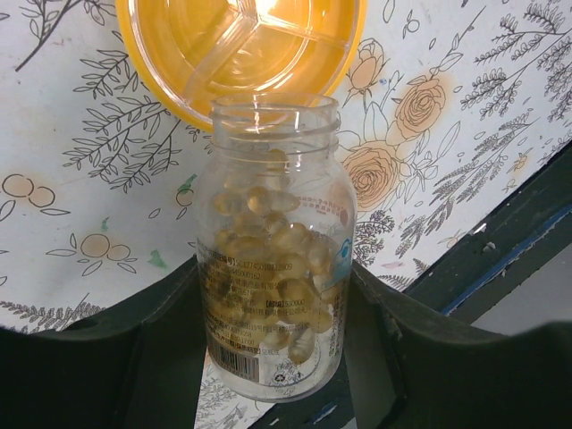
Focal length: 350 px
What is the depth value of the point at (220, 347)?
(a) 52 mm (b) 110 mm

b

How far are the point at (508, 273) and the point at (162, 29) from each other?
(a) 655 mm (b) 315 mm

b

Which of the point at (273, 374) or the point at (508, 273) is the shorter distance from the camera?
(a) the point at (273, 374) (b) the point at (508, 273)

a

Say which is more distant from the camera: the point at (107, 210) or the point at (162, 29).
(a) the point at (162, 29) (b) the point at (107, 210)

b

What's the distance from my viewpoint to the point at (61, 284)?
(a) 152 mm (b) 254 mm

a

What is the distance between the camera and the point at (165, 197)?
(a) 323 mm (b) 216 mm (c) 144 mm

c

